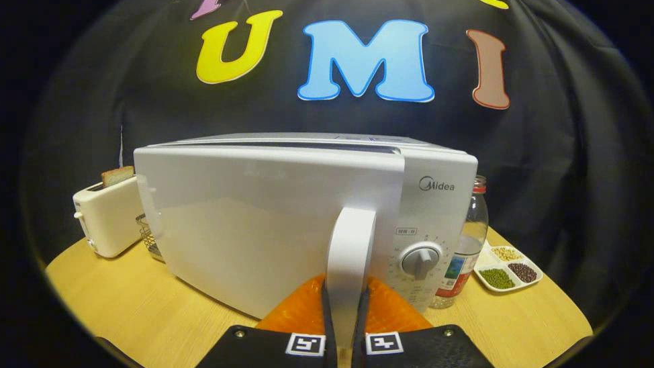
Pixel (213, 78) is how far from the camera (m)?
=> About 0.554 meters
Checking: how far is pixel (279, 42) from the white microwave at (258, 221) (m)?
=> About 0.629 meters
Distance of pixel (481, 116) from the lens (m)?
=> About 0.443 meters
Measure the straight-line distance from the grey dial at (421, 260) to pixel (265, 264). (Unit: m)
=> About 0.134 meters
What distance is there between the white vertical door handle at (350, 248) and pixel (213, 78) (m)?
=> About 0.725 meters
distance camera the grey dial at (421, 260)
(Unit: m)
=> About 0.174 meters
